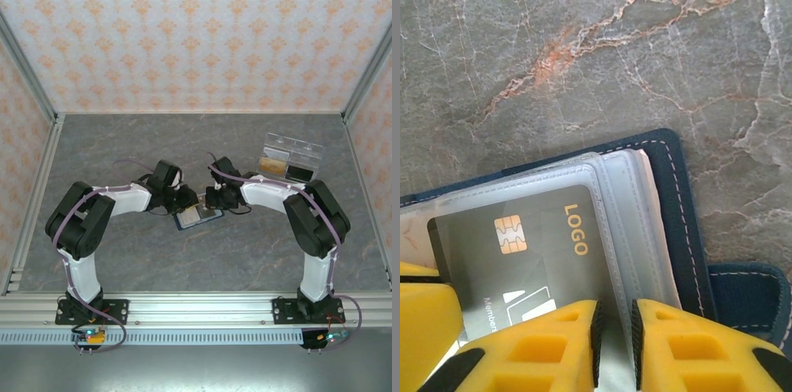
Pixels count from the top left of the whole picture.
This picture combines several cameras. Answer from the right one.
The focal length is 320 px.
The horizontal and vertical correction to target the grey card near (523,245) is three centimetres to the left and two centimetres up.
The gripper's remaining advance to be level with the grey card near (523,245) is one centimetre.
